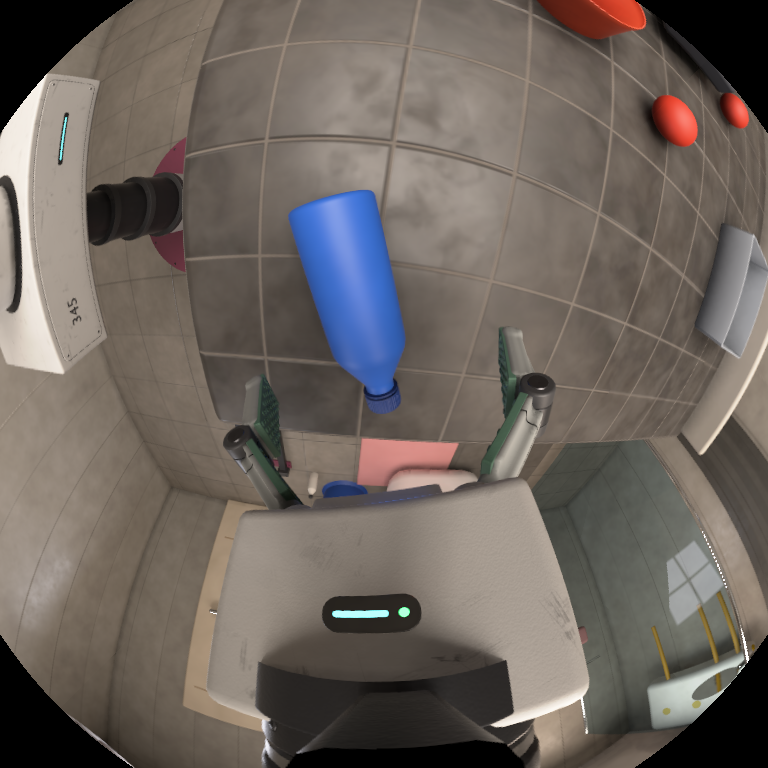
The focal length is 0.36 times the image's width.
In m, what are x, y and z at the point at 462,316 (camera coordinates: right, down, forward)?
(0.064, -0.055, 0.214)

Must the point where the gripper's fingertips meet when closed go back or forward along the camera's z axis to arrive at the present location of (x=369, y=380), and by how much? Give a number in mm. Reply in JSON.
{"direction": "forward", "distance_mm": 37}

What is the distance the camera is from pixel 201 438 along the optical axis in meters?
1.47

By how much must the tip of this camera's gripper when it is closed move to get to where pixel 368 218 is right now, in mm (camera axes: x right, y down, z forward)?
(-7, -80, -26)

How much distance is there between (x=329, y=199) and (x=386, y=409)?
0.15 meters

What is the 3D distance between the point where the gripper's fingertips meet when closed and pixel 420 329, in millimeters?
78

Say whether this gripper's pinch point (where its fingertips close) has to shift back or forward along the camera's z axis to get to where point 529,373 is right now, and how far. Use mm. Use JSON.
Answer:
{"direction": "back", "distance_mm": 52}

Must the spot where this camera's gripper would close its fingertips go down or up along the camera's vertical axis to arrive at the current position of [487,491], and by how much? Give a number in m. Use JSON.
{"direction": "down", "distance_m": 0.034}

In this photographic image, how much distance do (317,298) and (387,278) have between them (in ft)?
0.14

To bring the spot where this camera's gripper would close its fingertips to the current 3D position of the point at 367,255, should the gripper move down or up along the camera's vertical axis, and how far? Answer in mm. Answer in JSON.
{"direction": "up", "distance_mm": 60}

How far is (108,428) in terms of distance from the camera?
1.13 m

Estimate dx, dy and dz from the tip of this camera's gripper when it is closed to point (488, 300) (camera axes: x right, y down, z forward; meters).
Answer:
(0.086, -0.058, 0.048)

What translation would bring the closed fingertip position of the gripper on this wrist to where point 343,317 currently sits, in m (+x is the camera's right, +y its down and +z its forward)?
(-0.022, -0.029, -0.001)

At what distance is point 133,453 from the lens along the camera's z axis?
1.38 metres

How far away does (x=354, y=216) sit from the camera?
0.13m

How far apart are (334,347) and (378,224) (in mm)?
83

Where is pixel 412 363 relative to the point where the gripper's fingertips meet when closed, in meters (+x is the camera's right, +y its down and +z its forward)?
(0.026, -0.008, 0.081)

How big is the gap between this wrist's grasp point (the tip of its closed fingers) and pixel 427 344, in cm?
8.4

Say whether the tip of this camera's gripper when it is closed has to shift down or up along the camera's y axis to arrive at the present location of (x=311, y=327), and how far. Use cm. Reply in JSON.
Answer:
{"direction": "up", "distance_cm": 3.6}

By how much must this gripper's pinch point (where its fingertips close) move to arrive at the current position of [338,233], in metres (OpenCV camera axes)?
(-0.022, -0.069, -0.030)
